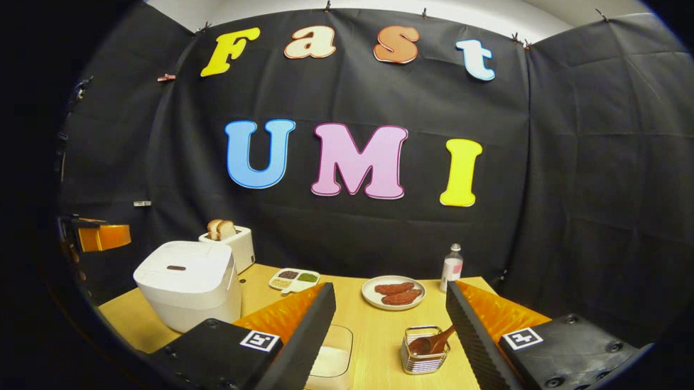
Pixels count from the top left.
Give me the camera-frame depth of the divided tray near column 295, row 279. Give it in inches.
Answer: 29.1 in
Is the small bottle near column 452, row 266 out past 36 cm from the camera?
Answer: yes
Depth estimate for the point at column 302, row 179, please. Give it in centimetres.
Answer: 88.4 cm
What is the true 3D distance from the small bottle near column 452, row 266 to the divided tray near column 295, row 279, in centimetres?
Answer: 52.6 cm
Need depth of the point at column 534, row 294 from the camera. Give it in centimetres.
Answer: 67.0 cm
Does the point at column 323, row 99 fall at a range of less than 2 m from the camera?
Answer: yes
